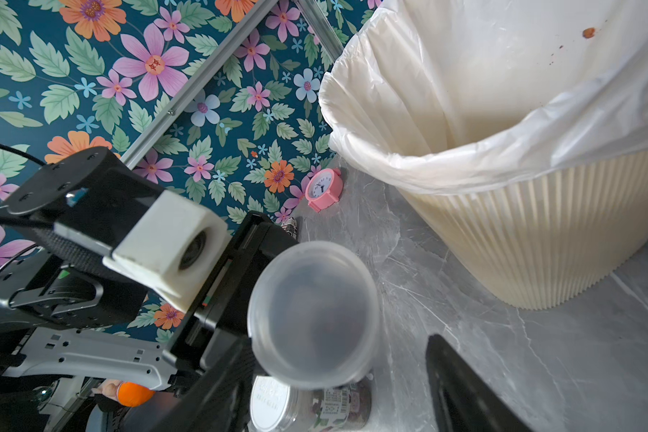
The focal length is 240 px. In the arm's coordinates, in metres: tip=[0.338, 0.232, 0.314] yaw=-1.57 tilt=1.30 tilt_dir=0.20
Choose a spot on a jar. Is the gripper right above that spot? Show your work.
Jar: pixel (287, 408)
Where the gripper would land: (488, 424)
Gap right in the image ≈ -0.156 m
Gap up in the image ≈ 0.006 m
Image right, in the arm's axes = (cos(yaw), sin(yaw)) = (cos(-1.57), sin(-1.57)) = (0.001, -1.000)
Image up, in the arm's axes = (-sin(yaw), cos(yaw)) = (1.000, 0.001)
Move = gap right × image right + gap up × image up = -0.156 × (0.001, -1.000) + 0.006 × (1.000, 0.001) = (0.006, 0.156) m
Goal = tip + move = (0.338, 0.232) + (0.006, 0.156) = (0.344, 0.388) m
Distance to move = √(0.006² + 0.156²) = 0.156 m
Lined up (within 0.02 m)? 0.156 ≥ 0.02, so no
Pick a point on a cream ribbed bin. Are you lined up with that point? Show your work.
Cream ribbed bin: pixel (544, 234)
Where the gripper would land: (488, 424)
Gap right in the image ≈ 0.102 m
Gap up in the image ≈ 0.075 m
Image right, in the arm's axes = (cos(yaw), sin(yaw)) = (cos(-1.57), sin(-1.57)) = (0.001, -1.000)
Image up, in the arm's axes = (-sin(yaw), cos(yaw)) = (1.000, 0.001)
Move = gap right × image right + gap up × image up = 0.102 × (0.001, -1.000) + 0.075 × (1.000, 0.001) = (0.075, -0.102) m
Goal = tip + move = (0.338, 0.232) + (0.075, -0.102) = (0.413, 0.130) m
Distance to move = √(0.075² + (-0.102)²) = 0.127 m
Lined up (within 0.02 m)? 0.127 ≥ 0.02, so no
